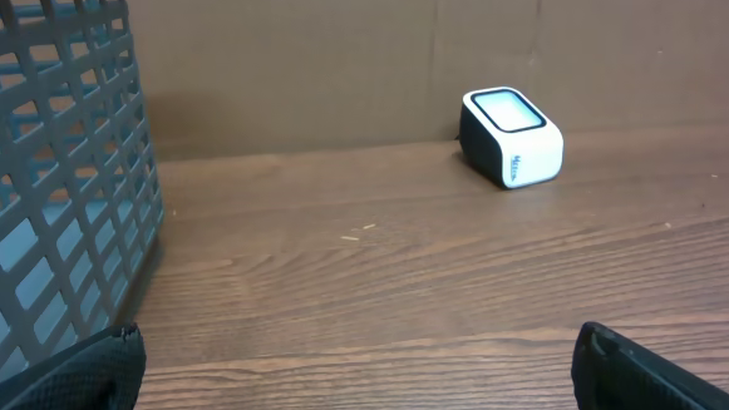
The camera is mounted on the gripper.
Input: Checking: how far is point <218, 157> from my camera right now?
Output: Point <218, 157> is at a depth of 0.615 meters.
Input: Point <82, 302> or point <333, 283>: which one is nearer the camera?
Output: Point <82, 302> and point <333, 283> differ in depth, and the closer of them is point <82, 302>.
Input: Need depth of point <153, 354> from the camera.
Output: The range from the camera to point <153, 354> is 0.300 meters.
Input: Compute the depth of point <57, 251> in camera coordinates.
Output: The z-distance from the camera to point <57, 251> is 0.211 meters.
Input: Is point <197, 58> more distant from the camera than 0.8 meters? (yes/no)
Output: No.
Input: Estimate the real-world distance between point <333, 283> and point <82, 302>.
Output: The real-world distance between point <333, 283> and point <82, 302> is approximately 0.189 meters.
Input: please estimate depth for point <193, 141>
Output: The range from the camera to point <193, 141> is 0.609 meters.
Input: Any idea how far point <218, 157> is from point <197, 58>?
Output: The direct distance between point <218, 157> and point <197, 58> works out to 0.145 meters.
